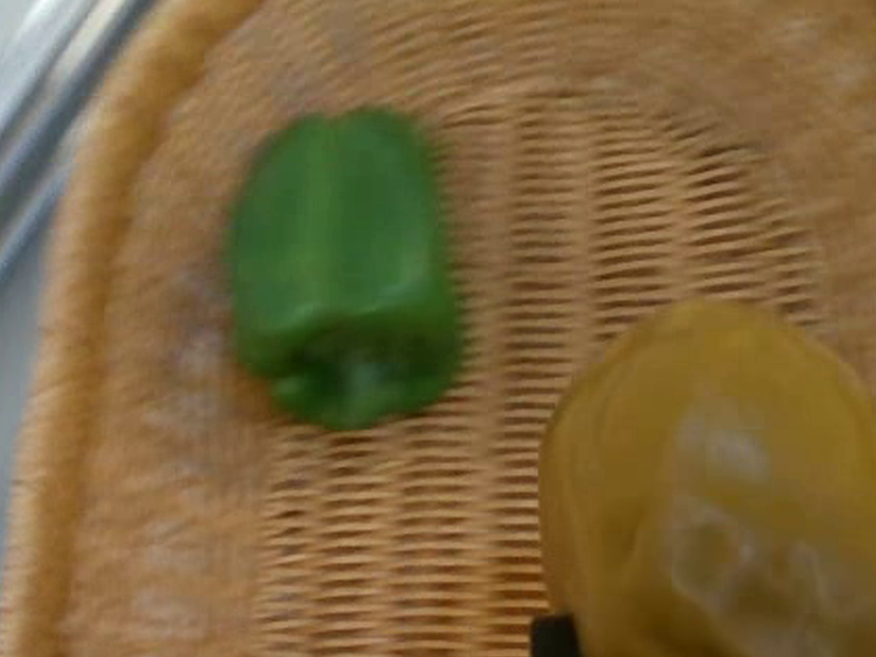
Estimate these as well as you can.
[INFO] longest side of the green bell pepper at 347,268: 3.6 in
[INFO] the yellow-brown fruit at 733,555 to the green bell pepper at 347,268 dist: 8.1 in
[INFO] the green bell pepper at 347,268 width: 2.4 in
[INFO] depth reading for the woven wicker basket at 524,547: 14.6 in
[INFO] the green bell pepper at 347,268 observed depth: 13.2 in
